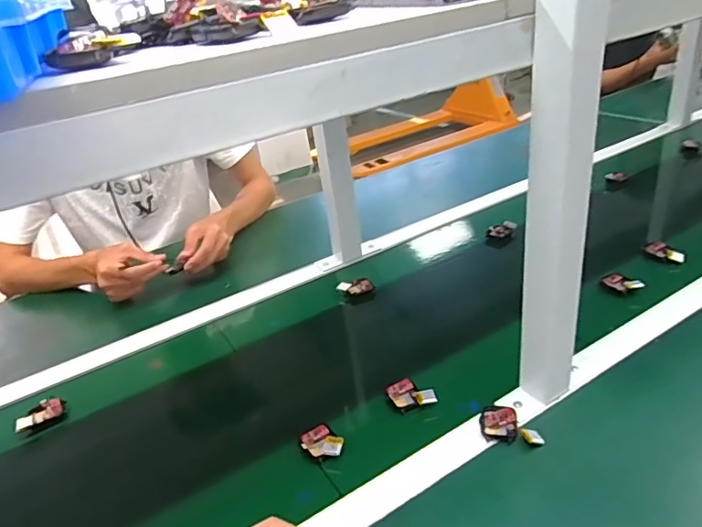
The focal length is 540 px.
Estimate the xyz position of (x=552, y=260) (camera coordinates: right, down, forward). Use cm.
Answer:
(19.2, -0.3, 50.8)

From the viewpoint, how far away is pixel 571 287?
524 millimetres

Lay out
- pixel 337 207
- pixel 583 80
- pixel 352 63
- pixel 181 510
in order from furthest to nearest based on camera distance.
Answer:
pixel 337 207, pixel 181 510, pixel 583 80, pixel 352 63

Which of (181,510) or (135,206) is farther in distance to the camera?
(135,206)

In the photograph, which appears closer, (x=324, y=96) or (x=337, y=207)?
(x=324, y=96)

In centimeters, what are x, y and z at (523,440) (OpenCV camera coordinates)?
(17.6, 18.0, 54.3)

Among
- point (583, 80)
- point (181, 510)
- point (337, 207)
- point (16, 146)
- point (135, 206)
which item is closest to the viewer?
point (16, 146)

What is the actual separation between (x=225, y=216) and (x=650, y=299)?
726mm

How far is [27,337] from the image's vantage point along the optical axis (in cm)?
84.9

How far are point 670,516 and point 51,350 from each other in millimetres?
815

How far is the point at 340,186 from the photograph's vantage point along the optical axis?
33.43 inches

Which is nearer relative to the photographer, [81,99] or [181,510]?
[81,99]

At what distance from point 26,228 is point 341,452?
29.65 inches

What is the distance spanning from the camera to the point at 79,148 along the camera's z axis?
295mm

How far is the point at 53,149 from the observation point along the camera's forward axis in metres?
0.289

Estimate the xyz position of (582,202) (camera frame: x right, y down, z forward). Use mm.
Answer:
(210, -55, 484)

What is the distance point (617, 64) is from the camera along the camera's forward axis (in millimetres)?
1586

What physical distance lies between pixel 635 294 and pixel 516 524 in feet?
1.339

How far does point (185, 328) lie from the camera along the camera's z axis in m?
0.824

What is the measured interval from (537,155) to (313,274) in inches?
19.75

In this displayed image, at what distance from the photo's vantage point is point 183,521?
55.2 centimetres

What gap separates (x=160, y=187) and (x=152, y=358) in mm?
415

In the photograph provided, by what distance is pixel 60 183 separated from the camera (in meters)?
0.296
